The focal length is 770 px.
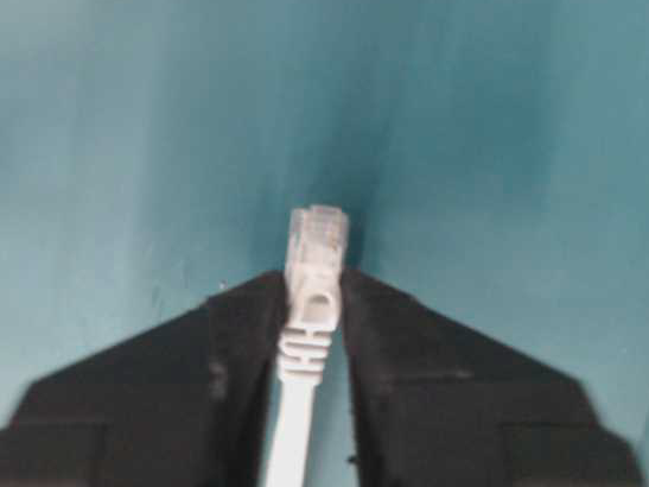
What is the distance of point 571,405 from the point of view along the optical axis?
8.3cm

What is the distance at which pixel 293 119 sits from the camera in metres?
0.17

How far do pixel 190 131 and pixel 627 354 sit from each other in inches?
4.35

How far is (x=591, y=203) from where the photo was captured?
16.9 centimetres

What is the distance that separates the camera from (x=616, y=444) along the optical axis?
77 mm

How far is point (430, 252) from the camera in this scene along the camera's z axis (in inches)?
6.77

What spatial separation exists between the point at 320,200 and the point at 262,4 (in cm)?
4.2

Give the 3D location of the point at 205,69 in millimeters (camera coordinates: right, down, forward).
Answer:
(-25, -37, 163)

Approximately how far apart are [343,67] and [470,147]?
32mm

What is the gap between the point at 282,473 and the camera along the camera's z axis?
0.585 feet

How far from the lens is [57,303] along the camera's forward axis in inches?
6.88

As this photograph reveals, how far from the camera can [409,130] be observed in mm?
165

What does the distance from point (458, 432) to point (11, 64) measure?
0.423ft

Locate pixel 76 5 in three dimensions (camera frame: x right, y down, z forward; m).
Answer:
(-0.051, -0.049, 0.160)

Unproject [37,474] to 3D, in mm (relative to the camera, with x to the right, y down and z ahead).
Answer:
(-27, 21, 71)

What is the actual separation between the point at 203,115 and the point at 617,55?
87 mm

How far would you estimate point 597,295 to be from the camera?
0.570ft

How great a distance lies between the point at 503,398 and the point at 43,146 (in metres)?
0.12
